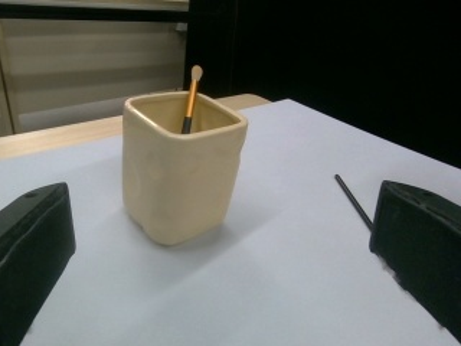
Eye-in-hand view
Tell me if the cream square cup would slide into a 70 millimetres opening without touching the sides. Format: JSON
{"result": false}
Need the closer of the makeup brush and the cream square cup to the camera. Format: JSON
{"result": "cream square cup"}
